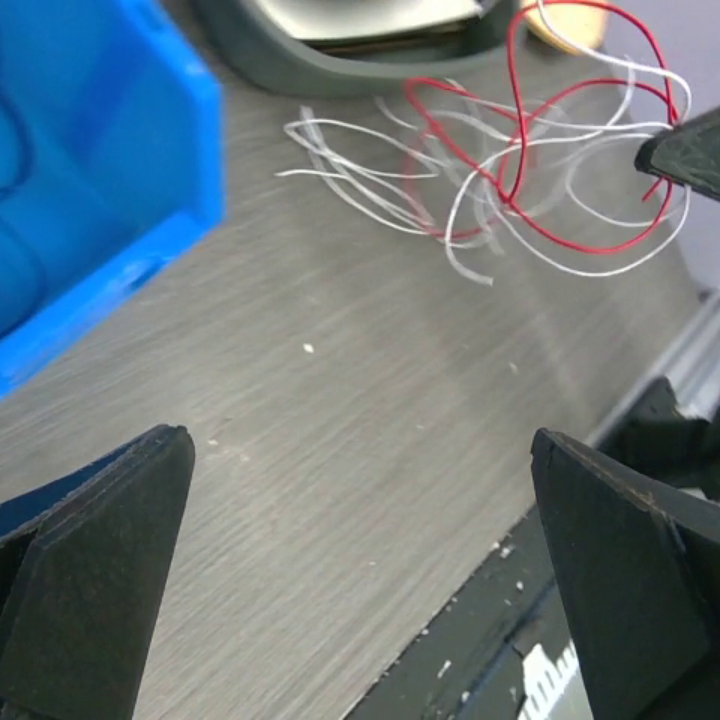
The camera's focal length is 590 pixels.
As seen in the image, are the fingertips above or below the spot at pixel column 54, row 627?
above
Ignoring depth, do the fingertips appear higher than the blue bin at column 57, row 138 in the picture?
no
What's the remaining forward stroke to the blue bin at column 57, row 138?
17.4 centimetres
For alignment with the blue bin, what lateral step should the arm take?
14.2 centimetres left
